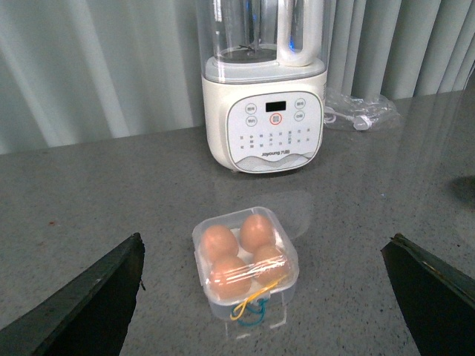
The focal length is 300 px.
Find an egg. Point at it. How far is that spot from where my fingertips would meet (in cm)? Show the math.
Where the fingertips would meet: at (263, 245), depth ≈ 10.2 cm
Egg: at (256, 229), depth ≈ 32.8 cm
Forward = object depth − fingertip depth = 32.8 − 10.2 = 22.6 cm
Right of the fingertips ≈ 1.2 cm
Down from the fingertips ≈ 3.0 cm
Distance = √(forward² + right² + down²) = √(22.6² + 1.2² + 3.0²) = 22.8 cm
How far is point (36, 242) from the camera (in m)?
0.42
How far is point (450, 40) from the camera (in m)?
0.72
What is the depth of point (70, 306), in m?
0.07
